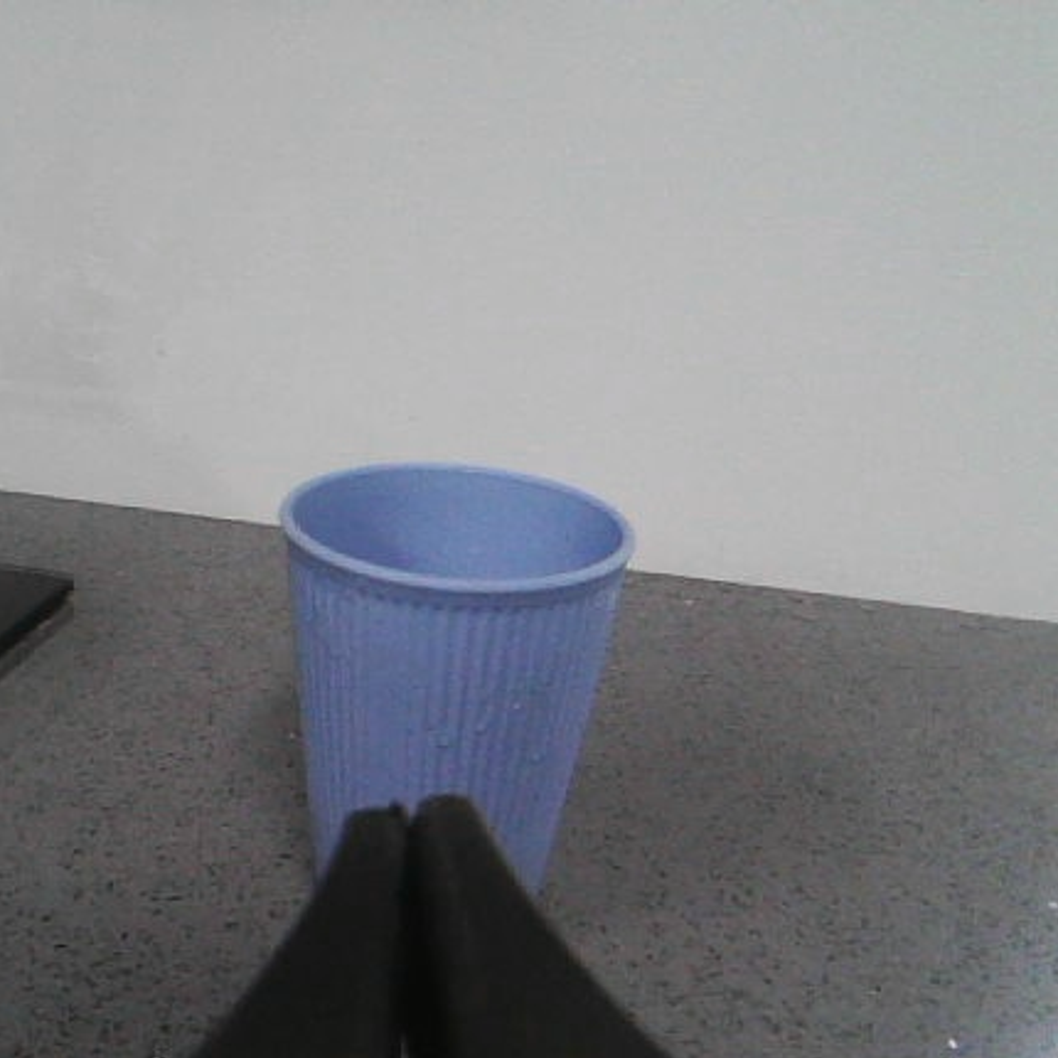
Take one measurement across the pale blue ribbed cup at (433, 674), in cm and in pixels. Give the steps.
Actual span ≈ 6.8 cm
Opposite edges: (298, 665), (597, 686)
Span in pixels = √((597 − 298)² + (686 − 665)²) = 300 px
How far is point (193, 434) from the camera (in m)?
0.576
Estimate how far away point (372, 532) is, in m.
0.311
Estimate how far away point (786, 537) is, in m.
0.548
